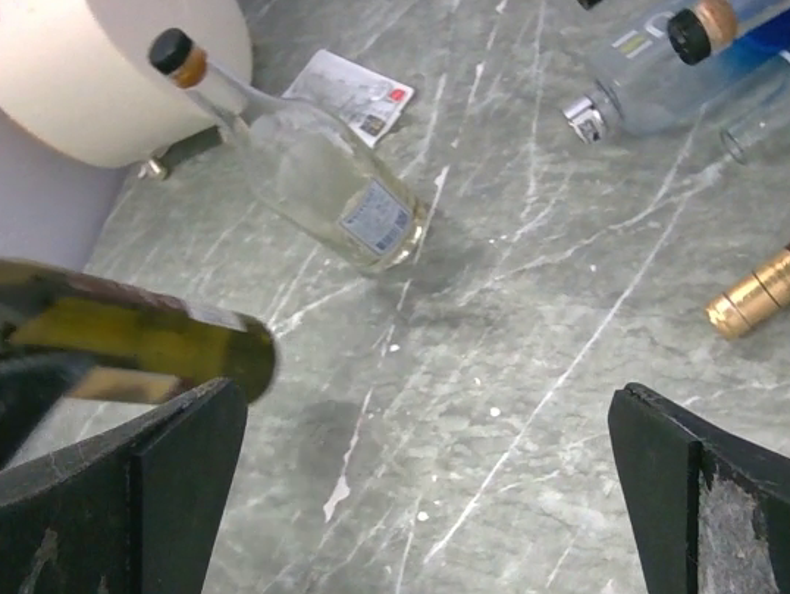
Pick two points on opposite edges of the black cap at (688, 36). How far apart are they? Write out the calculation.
Real size ≈ 2.6 cm
Edges: (677, 14), (700, 61)
Apparent size = sqrt((700 - 677)^2 + (61 - 14)^2) = 52 px
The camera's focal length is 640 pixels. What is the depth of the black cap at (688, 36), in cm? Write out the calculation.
Distance = focal length * real size / apparent size = 640 * 2.6 / 52 = 32.0 cm
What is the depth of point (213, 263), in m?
0.691
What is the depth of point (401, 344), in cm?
53.9
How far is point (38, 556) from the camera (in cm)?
7.6
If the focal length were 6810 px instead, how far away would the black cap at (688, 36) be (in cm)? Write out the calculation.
Distance = focal length * real size / apparent size = 6810 * 2.6 / 52 = 340.5 cm
